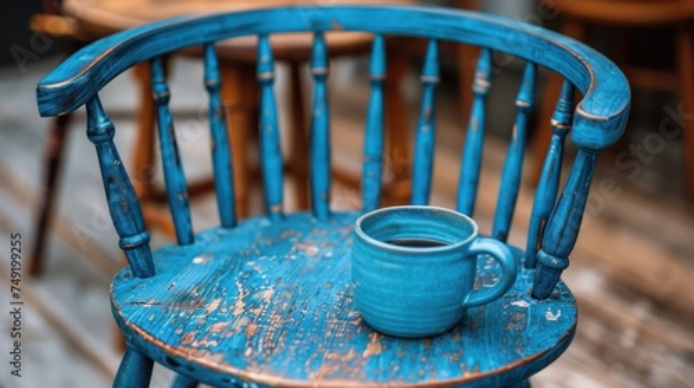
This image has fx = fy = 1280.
the blue ceramic mug at [421, 269] measured width ... 12 cm.
the blue ceramic mug at [421, 269] distance from lens ... 90 cm.
the mug rim at [414, 248] depth estimate ... 90 cm.
the mug rim at [414, 248] longest dimension ... 9 cm.
